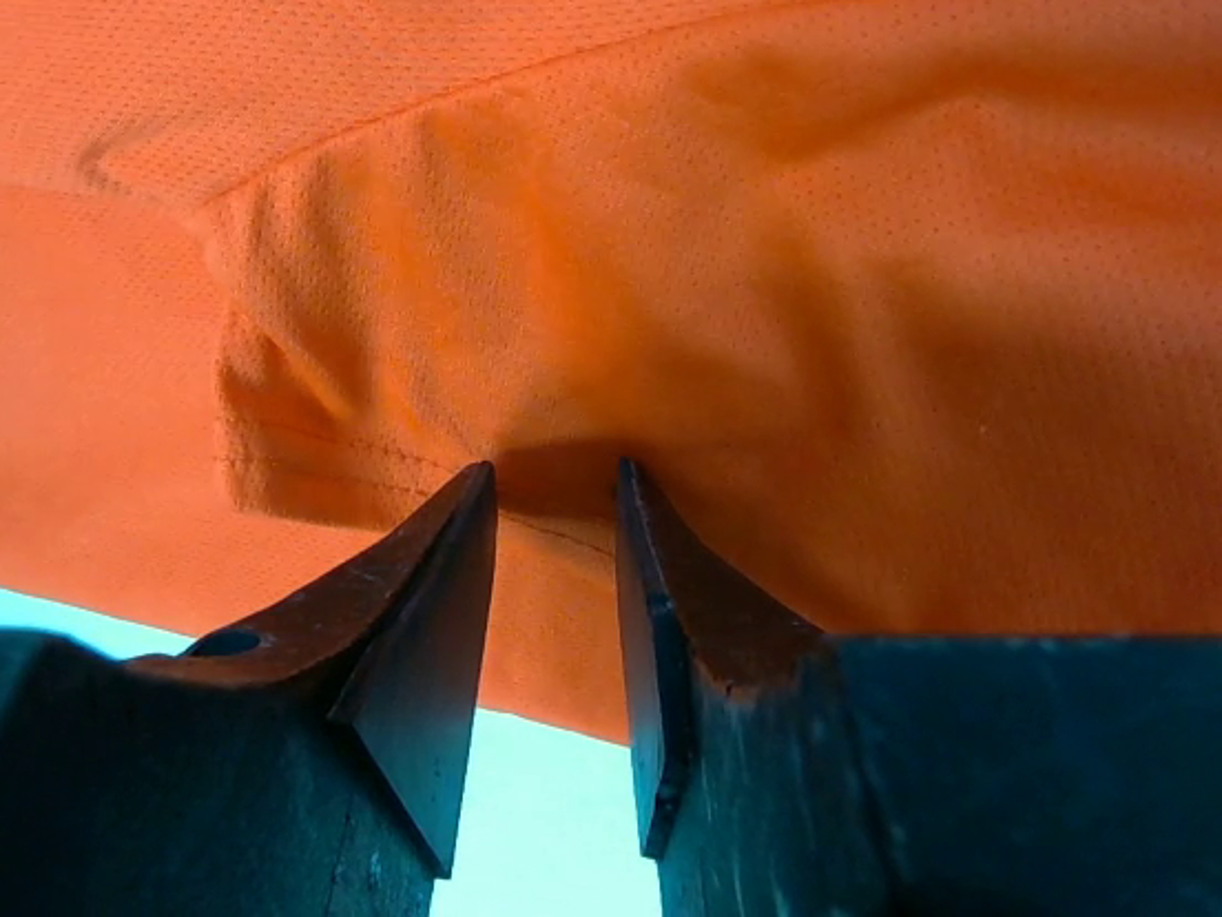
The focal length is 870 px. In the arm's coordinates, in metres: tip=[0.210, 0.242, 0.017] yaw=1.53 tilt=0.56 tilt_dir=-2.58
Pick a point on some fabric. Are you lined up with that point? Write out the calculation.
Fabric: pixel (829, 184)
Where the gripper would land: (553, 488)
Gap right in the picture ≈ 0.040 m
Gap up in the picture ≈ 0.055 m
Picture right, in the arm's axes = (cos(yaw), sin(yaw)) = (cos(1.53), sin(1.53)) = (0.041, 0.999)
Picture up, in the arm's axes = (-sin(yaw), cos(yaw)) = (-0.999, 0.041)
Move = gap right × picture right + gap up × picture up = 0.040 × (0.041, 0.999) + 0.055 × (-0.999, 0.041) = (-0.053, 0.042) m
Goal = tip + move = (0.210, 0.242) + (-0.053, 0.042) = (0.157, 0.284) m
Length of the move = √((-0.053)² + 0.042²) = 0.068 m
Lined up (within 0.02 m)? 0.068 ≥ 0.02, so no
